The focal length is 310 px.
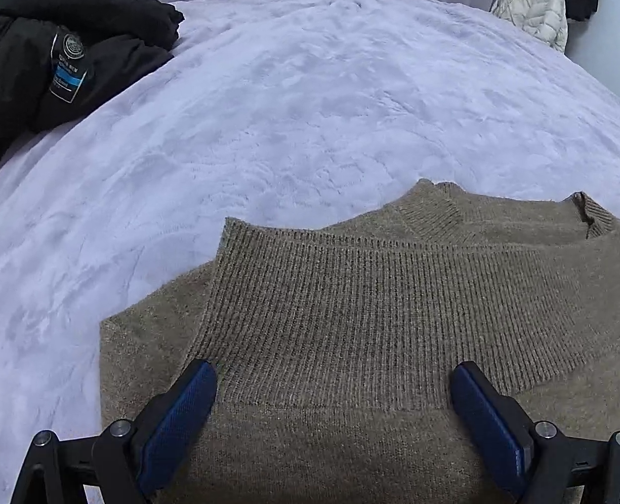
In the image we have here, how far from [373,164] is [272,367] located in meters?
0.13

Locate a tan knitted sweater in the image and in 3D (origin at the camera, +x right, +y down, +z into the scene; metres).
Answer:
(380, 315), at (0.026, 0.024, 0.114)

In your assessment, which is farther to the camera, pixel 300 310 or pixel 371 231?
pixel 371 231

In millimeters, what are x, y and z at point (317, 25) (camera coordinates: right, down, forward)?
(5, -360, 399)

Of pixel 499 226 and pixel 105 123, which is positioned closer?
pixel 499 226

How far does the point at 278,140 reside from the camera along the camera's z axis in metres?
0.19

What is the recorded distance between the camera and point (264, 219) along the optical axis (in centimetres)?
15.2

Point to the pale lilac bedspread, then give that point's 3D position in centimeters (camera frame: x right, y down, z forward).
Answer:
(278,108), at (-2.4, -10.6, 21.2)

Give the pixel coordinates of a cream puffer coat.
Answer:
[537, 6]

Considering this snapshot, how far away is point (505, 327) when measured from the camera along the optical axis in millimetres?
108

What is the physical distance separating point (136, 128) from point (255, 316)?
21.5 centimetres

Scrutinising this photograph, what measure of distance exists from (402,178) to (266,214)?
7.8cm

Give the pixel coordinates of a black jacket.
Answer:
(41,57)

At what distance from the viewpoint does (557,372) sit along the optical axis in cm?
9.3

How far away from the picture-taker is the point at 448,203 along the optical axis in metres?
0.15

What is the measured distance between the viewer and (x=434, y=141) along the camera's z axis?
0.634ft

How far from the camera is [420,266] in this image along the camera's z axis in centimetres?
12.6

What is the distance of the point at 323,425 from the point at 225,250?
76 mm

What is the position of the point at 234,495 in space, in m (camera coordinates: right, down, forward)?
(-0.025, 0.074, 0.073)

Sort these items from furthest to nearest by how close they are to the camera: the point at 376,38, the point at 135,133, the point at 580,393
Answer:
the point at 376,38 → the point at 135,133 → the point at 580,393

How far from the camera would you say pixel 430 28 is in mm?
443
